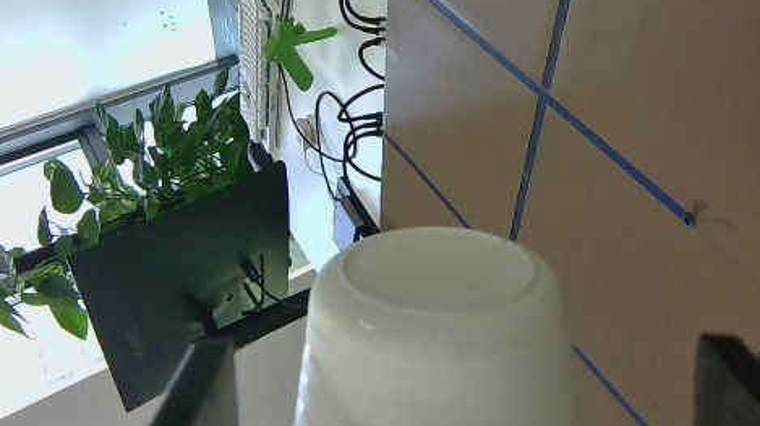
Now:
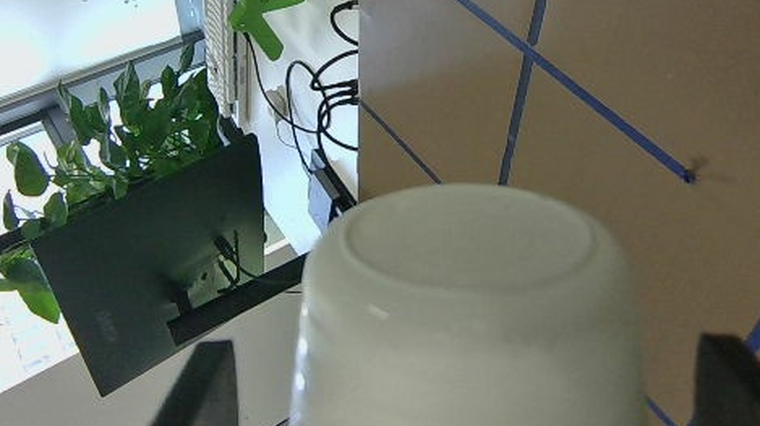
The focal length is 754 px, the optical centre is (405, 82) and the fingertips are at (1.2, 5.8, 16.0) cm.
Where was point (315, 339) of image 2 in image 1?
[316, 344]
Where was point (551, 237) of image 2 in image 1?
[502, 270]
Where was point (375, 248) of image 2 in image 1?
[365, 276]
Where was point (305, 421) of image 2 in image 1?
[307, 411]
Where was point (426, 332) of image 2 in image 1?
[397, 344]
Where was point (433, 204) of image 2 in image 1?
[415, 243]
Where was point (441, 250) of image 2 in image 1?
[414, 279]
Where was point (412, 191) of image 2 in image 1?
[401, 231]
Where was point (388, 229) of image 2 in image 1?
[377, 261]
